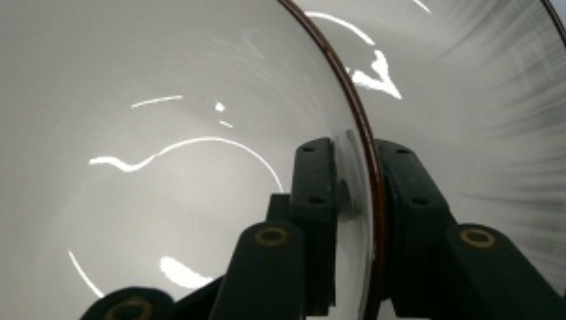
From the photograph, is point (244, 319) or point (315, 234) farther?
point (315, 234)

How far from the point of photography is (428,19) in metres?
0.126

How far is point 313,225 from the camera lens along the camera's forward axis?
7.3 centimetres

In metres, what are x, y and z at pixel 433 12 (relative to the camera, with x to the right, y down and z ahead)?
(0.048, -0.047, 0.125)

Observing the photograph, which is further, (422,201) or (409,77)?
(409,77)

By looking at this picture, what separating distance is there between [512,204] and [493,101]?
0.100 ft

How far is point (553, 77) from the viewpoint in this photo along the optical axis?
99 millimetres

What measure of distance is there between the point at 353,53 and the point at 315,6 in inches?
0.87

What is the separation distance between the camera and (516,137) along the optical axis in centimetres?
10.9

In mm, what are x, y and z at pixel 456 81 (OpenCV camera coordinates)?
(54, -24, 122)

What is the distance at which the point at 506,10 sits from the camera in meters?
0.107

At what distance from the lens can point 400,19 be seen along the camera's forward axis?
0.131 meters

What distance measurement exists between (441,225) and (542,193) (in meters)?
0.049

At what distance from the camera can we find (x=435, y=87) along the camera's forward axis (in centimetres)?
12.6

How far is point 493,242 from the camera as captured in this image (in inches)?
2.53

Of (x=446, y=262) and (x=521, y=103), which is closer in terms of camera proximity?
(x=446, y=262)

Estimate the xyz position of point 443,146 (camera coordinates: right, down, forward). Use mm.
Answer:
(50, -4, 124)

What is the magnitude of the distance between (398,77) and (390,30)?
1.6 centimetres

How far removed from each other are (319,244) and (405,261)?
1.6 cm

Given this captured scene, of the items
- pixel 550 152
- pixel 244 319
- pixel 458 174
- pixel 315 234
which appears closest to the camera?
pixel 244 319

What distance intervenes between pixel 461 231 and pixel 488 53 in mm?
70

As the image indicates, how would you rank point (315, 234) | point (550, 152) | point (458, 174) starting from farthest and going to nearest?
point (458, 174)
point (550, 152)
point (315, 234)

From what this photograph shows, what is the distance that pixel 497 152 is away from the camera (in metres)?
0.114
